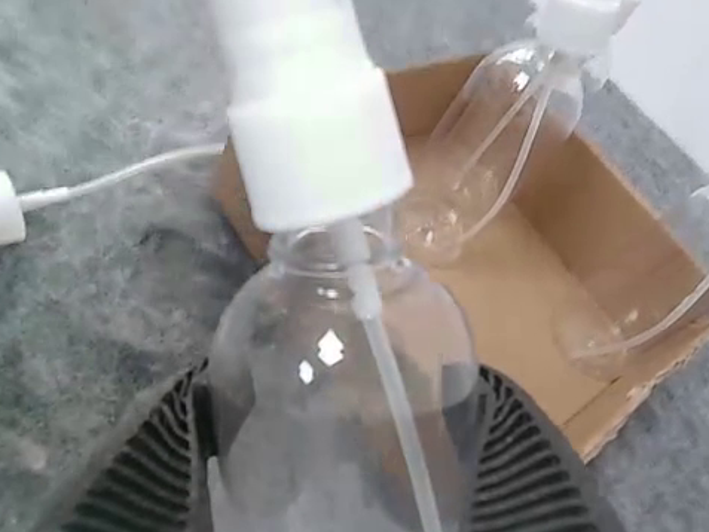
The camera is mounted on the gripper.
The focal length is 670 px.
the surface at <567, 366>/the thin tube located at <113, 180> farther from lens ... the surface at <567, 366>
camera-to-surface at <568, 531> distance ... 89mm
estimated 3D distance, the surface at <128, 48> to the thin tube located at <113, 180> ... 87mm
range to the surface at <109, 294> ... 266mm
